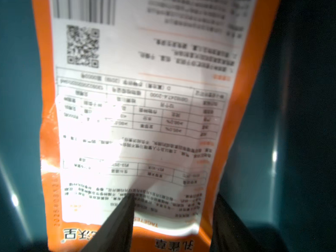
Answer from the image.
Q1. Up or down in my own frame, to aim at the white label located at (145, 106)? Answer in a sentence.
A1. It has to go up to point at the white label located at (145, 106).

Q2. Tell me the distance from the camera to the white label located at (145, 106). I need it in millimeters. Tell me briefly.
A2. 73 millimeters from the camera.

Q3. What's the left-right separation from the fingertips to the white label located at (145, 106)? I need it in millimeters. Tell me briefly.
A3. Estimate: 13 millimeters left.

